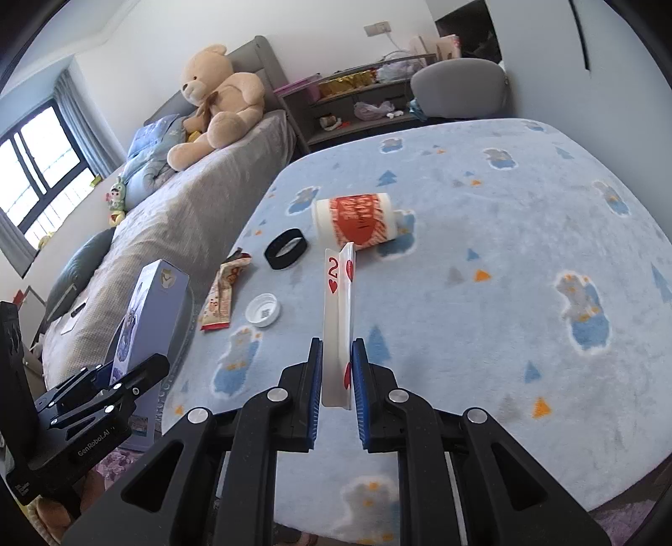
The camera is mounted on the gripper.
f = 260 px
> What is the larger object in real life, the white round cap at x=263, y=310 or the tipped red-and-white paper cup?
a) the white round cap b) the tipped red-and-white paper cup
b
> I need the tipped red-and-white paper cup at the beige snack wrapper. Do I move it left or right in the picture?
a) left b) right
a
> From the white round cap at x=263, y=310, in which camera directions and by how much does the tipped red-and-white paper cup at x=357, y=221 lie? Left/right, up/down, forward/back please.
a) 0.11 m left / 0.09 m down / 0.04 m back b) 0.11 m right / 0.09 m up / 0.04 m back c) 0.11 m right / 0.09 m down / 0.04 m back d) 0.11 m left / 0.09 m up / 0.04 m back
b
